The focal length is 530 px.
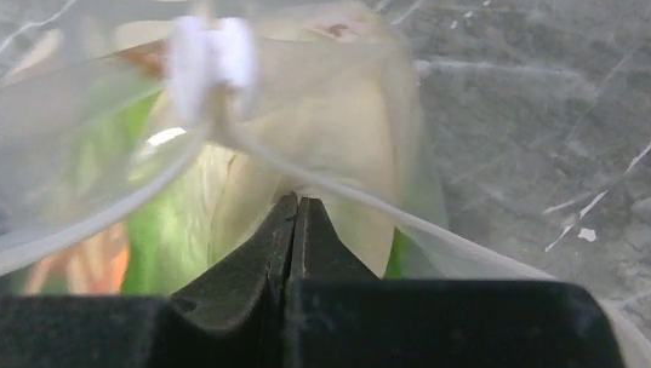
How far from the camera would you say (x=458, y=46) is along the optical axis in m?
0.271

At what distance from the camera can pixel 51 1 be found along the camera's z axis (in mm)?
354

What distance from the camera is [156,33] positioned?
32.2 cm

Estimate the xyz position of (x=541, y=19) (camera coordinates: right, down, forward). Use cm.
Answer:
(10.8, -8.2, 25.7)

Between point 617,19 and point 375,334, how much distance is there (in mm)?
268

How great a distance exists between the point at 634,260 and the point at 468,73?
0.400 feet

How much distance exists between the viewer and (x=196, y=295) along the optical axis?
80 millimetres

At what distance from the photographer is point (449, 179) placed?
0.924 ft

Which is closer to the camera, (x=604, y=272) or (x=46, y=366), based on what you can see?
(x=46, y=366)

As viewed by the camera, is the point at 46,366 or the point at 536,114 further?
the point at 536,114

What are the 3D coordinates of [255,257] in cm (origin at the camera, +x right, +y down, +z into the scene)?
(-1.3, 1.3, 9.8)

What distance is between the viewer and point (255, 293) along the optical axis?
8.0cm

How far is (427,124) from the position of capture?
0.924ft

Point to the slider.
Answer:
(212, 58)

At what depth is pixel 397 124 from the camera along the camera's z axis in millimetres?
282

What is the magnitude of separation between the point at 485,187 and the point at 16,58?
1.097 feet

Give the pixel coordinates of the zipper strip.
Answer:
(382, 211)

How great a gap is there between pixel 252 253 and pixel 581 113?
0.215m

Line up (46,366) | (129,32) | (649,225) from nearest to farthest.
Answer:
(46,366) < (649,225) < (129,32)
